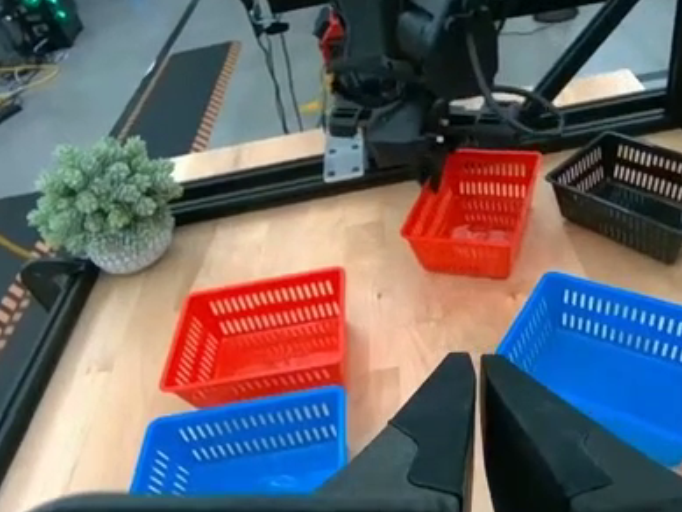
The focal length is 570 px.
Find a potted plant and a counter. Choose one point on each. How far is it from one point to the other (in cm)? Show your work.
Potted plant: pixel (107, 202), depth ≈ 57.1 cm
Counter: pixel (388, 307), depth ≈ 55.1 cm
Gap in the image plane ≈ 30.4 cm
Depth gap = 57.1 − 55.1 = 2.0 cm
Distance = √(gap in the image plane² + depth gap²) = √(30.4² + 2.0²) = 30.5 cm
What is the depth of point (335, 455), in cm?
43.5
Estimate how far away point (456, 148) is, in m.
0.599
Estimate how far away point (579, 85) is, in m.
0.796
